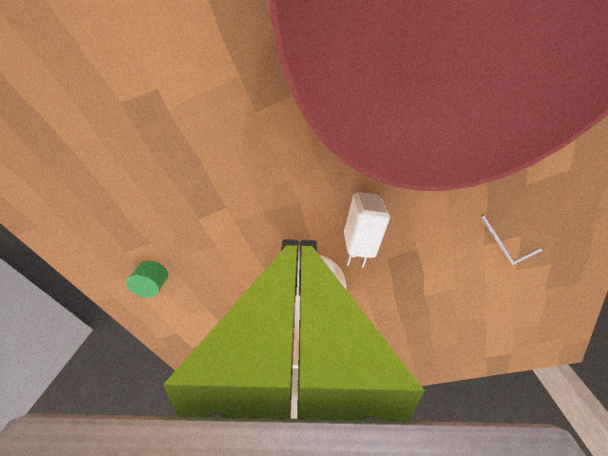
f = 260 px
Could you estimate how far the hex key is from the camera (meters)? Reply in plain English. The camera is separated from the hex key by 0.234 m.
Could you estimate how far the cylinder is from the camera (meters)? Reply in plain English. The camera is separated from the cylinder by 0.242 m.
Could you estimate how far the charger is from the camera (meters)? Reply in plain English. The camera is separated from the charger by 0.187 m.
